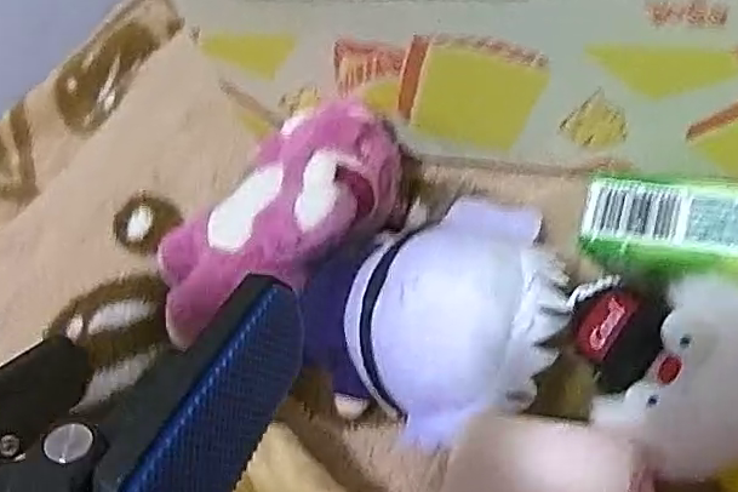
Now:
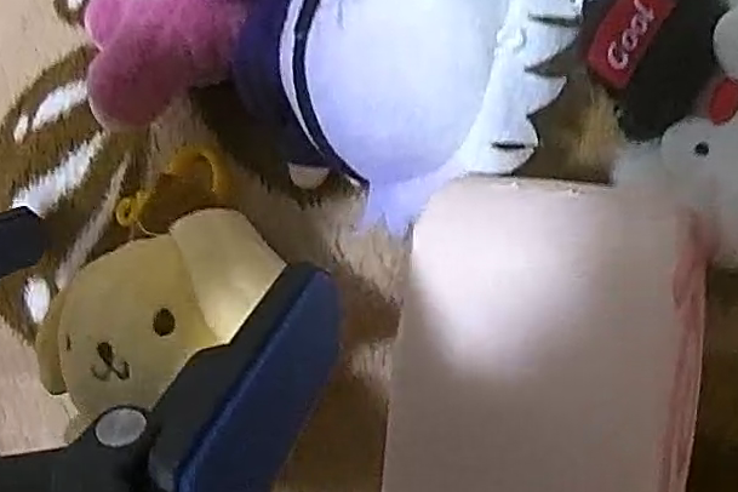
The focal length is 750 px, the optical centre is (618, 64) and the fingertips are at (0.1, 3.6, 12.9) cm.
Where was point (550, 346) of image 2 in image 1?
out of view
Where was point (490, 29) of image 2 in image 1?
[508, 315]
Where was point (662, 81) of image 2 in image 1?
[626, 356]
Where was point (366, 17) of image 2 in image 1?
[420, 298]
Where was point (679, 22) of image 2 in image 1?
[639, 317]
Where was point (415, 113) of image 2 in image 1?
[451, 369]
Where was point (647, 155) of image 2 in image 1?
[614, 404]
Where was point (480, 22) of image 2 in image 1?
[501, 310]
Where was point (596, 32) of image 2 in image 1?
[583, 321]
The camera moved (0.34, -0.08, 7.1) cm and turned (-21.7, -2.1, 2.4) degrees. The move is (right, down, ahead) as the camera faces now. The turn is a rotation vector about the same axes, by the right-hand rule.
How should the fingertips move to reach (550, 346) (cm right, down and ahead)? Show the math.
In image 1: out of view, so can't triangulate
Depth by eye ~ 12.1 cm
Right of the camera ~ -1.2 cm
Down from the camera ~ 4.8 cm
From the fingertips = (right, down, depth) - fingertips = (-1.2, 4.8, 12.1) - (0.1, 3.6, 12.9) = (-1.3, 1.2, -0.8) cm
Between the fingers? yes
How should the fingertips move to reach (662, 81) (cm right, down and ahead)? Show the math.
In image 1: (626, 356)
Lens distortion: too large to triangulate
Depth by eye ~ 13.7 cm
Right of the camera = (x - centre x) * depth / focal length = (662 - 618) * 13.7 / 750 = 0.8 cm
Down from the camera = (y - centre y) * depth / focal length = (81 - 64) * 13.7 / 750 = 0.3 cm
From the fingertips = (right, down, depth) - fingertips = (0.8, 0.3, 13.7) - (0.1, 3.6, 12.9) = (0.7, -3.3, 0.8) cm
Between the fingers? no
